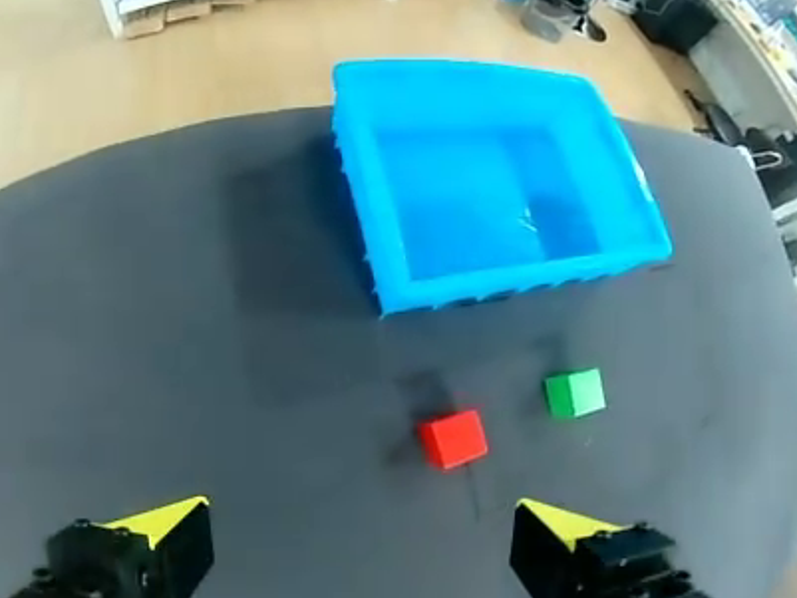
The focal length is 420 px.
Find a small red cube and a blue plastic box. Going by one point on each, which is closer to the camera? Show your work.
Small red cube: at (454, 442), depth ≈ 24.0 cm
Blue plastic box: at (493, 175), depth ≈ 30.3 cm
Comparison: 24.0 < 30.3
Answer: small red cube
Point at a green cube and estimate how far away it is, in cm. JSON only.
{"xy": [573, 394], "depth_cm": 25.5}
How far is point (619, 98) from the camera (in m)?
1.377
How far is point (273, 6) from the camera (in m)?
1.170
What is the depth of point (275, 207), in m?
0.278
